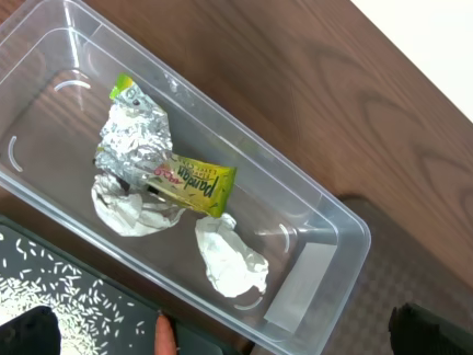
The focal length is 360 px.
Question: is the yellow-green wrapper at pixel (x=194, y=181) thinner than 100 millimeters across
Answer: yep

Question: Tell me the distance between the camera and the yellow-green wrapper at pixel (x=194, y=181).
Answer: 323 millimeters

